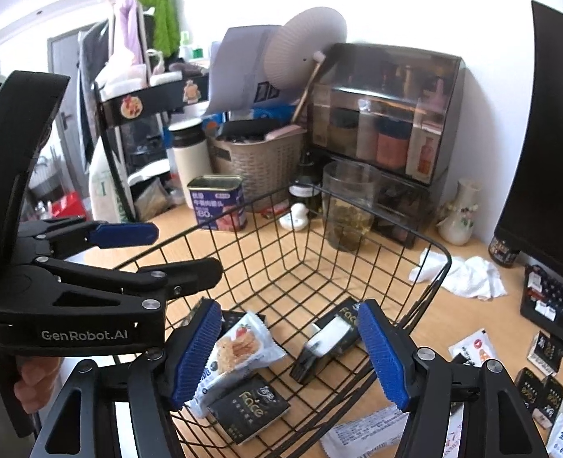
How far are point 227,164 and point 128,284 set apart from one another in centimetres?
38.8

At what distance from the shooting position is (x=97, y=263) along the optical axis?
383 mm

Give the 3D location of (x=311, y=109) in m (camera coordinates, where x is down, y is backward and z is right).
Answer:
(-0.211, -0.411, 0.051)

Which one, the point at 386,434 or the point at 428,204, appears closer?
the point at 386,434

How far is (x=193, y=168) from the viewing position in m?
0.444

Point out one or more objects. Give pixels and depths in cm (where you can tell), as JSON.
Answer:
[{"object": "black pack", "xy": [327, 343], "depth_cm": 19.5}, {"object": "basket", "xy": [438, 248]}, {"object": "white wrapper", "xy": [364, 442], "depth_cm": 14.5}]

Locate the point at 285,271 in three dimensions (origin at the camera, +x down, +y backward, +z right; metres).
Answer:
(0.060, -0.358, 0.006)

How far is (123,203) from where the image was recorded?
1.520 ft

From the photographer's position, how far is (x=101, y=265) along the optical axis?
379 mm

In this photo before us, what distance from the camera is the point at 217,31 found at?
2.279 feet

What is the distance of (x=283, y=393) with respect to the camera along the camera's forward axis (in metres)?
0.213

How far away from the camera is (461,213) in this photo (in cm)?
35.5

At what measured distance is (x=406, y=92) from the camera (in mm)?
289

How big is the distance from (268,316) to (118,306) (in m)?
0.240

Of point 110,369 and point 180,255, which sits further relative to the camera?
point 180,255

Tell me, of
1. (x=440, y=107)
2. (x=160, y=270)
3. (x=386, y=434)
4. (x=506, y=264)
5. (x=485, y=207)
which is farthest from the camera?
(x=485, y=207)

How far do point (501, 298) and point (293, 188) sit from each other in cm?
40.1

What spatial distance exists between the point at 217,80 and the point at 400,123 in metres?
0.284
